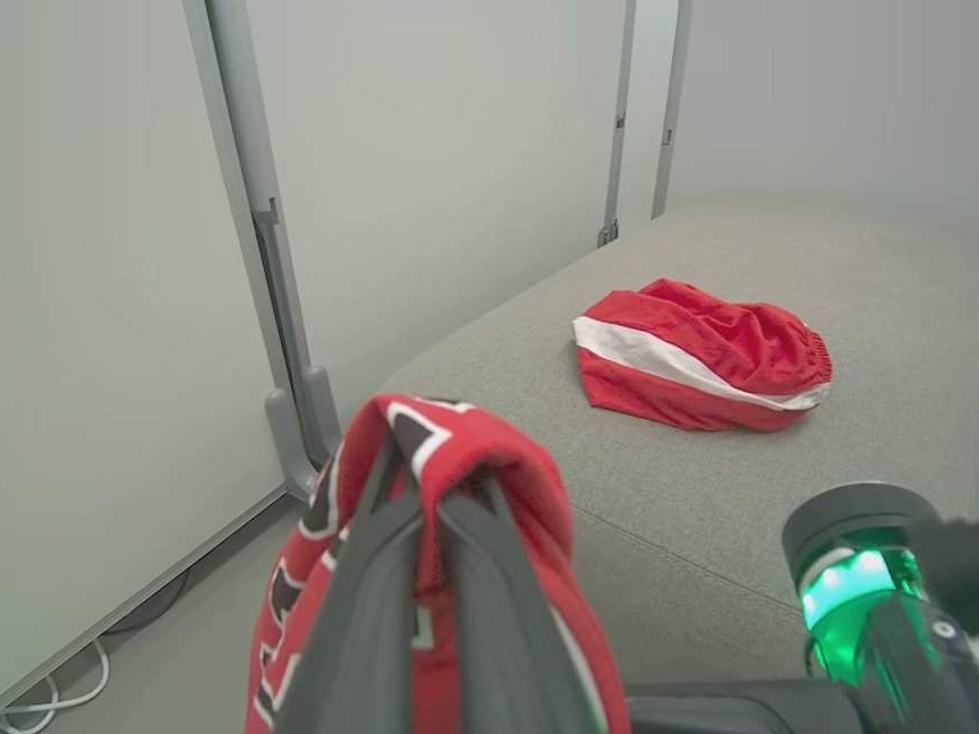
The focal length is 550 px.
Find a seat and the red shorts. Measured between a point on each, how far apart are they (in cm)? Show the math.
Seat: at (858, 296), depth ≈ 66.7 cm
Red shorts: at (698, 357), depth ≈ 46.5 cm
Gap across the image ≈ 30.6 cm
Depth gap = 66.7 - 46.5 = 20.2 cm
Distance = √(gap across the image² + depth gap²) = √(30.6² + 20.2²) = 36.7 cm
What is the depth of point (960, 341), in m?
0.597
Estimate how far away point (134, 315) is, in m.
0.619
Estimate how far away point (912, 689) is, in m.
0.098
